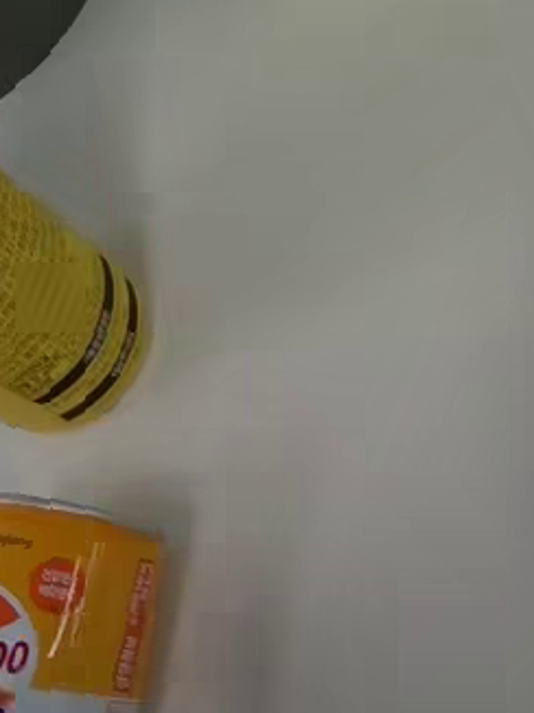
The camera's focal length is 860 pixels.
Is the camera more than 4in away from point <22, 230>?
[1] Yes
[2] No
[1] Yes

Give me the depth of point <106, 466>.
[1] 3.7in
[2] 6.4in
[3] 10.9in
[3] 10.9in

Where along the depth axis is point <180, 613>, counting from the camera?
[1] 5.3in
[2] 1.6in
[3] 2.9in
[4] 9.7in
[4] 9.7in

From where the camera stands, is point <222, 217> or point <40, 84> closer?
[1] point <222, 217>
[2] point <40, 84>
[1] point <222, 217>

